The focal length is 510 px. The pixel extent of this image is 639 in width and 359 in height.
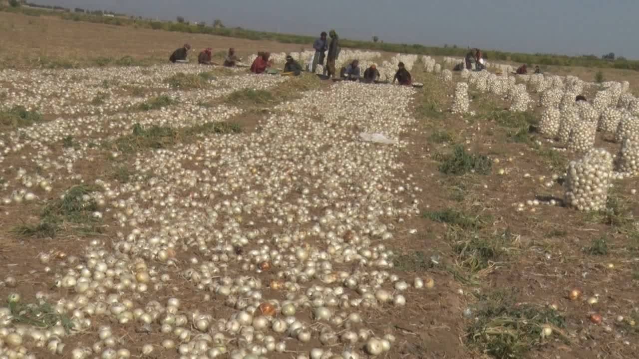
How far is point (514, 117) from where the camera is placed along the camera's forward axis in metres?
20.2

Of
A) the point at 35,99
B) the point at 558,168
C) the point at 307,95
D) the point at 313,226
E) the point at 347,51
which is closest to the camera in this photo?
the point at 313,226

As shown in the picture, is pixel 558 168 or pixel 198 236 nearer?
pixel 198 236

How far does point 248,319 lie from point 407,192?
20.4 feet

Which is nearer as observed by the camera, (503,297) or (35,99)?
(503,297)

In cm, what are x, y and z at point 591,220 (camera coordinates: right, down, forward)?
(522, 79, 971)

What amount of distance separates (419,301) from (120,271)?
393 cm

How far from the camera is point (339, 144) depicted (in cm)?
1481

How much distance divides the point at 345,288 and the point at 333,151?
733 centimetres

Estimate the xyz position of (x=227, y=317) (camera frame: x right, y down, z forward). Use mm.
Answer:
(-1083, 1638, 5980)

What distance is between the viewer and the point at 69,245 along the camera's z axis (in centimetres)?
733

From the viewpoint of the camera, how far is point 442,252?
825cm

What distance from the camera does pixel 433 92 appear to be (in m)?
26.2

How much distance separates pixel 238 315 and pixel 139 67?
28.3m

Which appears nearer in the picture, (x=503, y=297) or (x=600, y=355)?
(x=600, y=355)

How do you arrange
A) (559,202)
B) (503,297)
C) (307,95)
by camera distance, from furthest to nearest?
(307,95) > (559,202) > (503,297)

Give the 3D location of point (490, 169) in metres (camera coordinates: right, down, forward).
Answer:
(4.35, -0.26, 12.85)

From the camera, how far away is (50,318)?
5422 millimetres

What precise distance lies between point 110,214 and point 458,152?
29.6 feet

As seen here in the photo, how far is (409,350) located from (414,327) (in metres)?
0.53

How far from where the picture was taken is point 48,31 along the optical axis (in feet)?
165

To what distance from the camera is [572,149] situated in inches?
620

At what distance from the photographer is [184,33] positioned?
78.9 meters
